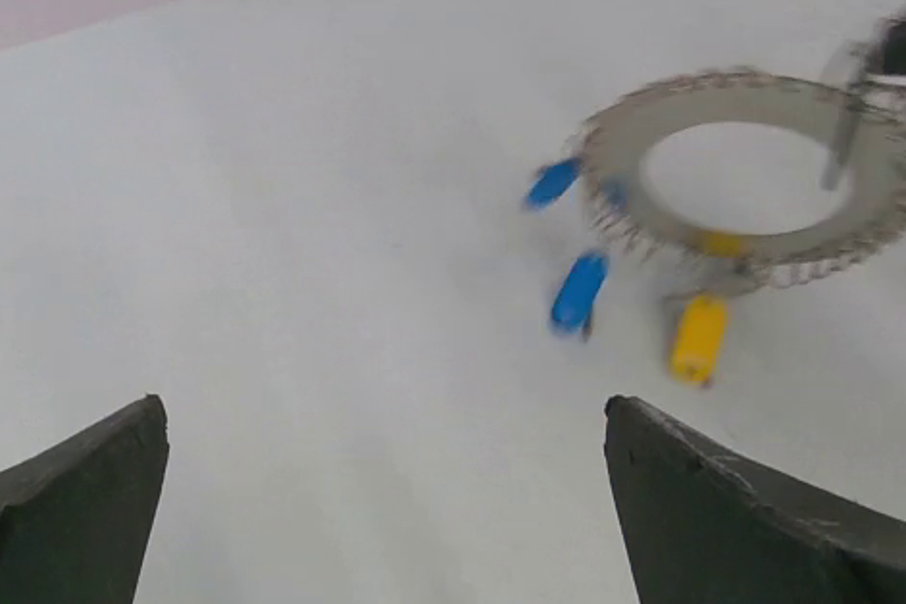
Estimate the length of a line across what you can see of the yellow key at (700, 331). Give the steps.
Real size ≈ 4.9 cm
Edge pixels: (686, 382), (710, 297)
Size in the image = √((710 − 686)² + (382 − 297)²) = 88 px
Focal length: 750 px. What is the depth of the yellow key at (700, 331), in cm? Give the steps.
Depth = focal length × real size ÷ size in the image = 750 × 4.9 ÷ 88 = 41.8 cm
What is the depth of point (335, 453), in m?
0.381
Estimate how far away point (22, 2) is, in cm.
51.6
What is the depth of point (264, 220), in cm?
45.5
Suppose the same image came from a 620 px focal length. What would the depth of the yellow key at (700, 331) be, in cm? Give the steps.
Depth = focal length × real size ÷ size in the image = 620 × 4.9 ÷ 88 = 34.5 cm
